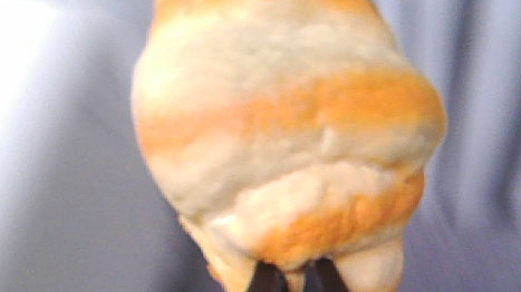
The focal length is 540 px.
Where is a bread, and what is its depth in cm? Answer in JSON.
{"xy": [290, 129], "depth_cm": 11.3}
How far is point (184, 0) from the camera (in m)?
0.13
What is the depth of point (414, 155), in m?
0.13
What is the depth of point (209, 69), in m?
0.12
